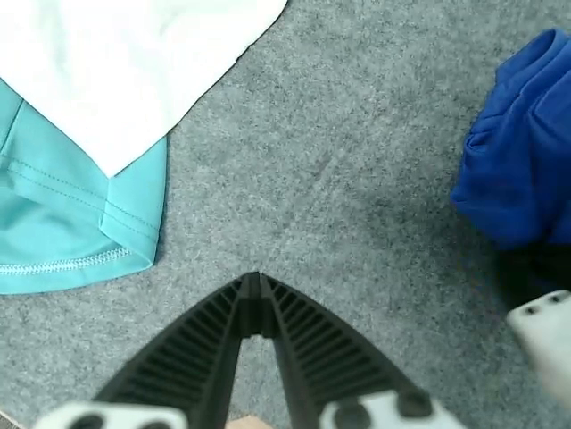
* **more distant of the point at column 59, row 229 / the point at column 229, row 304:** point at column 59, row 229
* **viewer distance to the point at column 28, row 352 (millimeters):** 247
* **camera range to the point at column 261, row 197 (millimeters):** 247
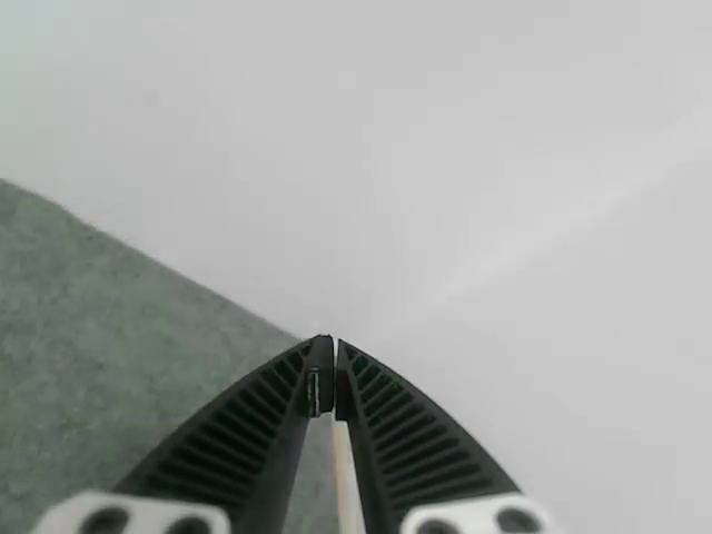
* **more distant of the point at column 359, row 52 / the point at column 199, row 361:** point at column 199, row 361
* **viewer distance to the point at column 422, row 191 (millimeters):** 542
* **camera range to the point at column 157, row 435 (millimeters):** 457
